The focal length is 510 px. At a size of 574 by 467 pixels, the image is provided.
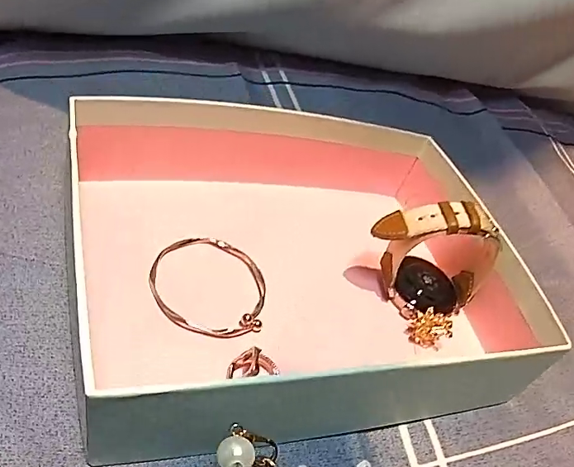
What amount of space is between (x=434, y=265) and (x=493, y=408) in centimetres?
8.3

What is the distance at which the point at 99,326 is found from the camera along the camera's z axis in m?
0.184

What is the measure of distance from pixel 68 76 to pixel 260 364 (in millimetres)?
246

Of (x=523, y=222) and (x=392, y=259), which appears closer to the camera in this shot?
(x=392, y=259)

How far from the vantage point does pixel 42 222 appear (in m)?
0.216

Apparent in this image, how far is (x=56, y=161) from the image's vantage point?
24.9 cm

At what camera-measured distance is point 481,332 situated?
0.820 ft

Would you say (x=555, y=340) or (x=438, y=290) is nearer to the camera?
(x=555, y=340)

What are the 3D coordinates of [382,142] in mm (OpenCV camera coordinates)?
(55, -54, 286)

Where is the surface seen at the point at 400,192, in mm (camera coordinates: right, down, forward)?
(71, -28, 316)

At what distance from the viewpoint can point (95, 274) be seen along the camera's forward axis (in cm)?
20.2

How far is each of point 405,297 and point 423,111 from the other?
0.221 metres

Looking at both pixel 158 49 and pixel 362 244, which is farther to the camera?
pixel 158 49

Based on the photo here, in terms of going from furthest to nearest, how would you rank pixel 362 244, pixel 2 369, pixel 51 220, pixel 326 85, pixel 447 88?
pixel 447 88
pixel 326 85
pixel 362 244
pixel 51 220
pixel 2 369

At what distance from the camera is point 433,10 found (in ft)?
1.059

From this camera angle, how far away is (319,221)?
275 millimetres

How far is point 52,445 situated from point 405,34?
1.107 ft

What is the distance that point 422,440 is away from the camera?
0.640 ft

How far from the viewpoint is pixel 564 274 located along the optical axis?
31.2 centimetres

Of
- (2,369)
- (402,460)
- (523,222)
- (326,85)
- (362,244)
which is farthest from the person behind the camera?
(326,85)

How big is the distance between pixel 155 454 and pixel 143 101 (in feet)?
0.504

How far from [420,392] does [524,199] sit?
249mm

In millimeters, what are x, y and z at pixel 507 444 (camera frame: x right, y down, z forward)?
(106, 91, 205)
